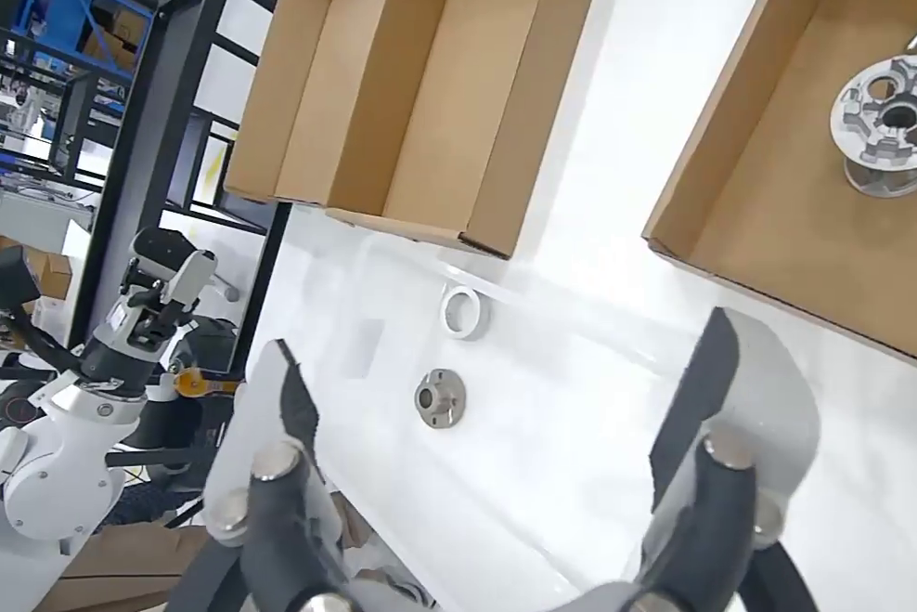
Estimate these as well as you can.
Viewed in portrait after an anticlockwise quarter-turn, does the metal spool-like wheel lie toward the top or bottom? top
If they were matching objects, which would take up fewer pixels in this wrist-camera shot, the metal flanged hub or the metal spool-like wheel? the metal flanged hub
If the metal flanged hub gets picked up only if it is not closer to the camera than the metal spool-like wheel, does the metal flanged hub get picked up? yes
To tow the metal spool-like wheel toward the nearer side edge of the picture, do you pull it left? no
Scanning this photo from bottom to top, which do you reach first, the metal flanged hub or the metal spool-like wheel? the metal flanged hub
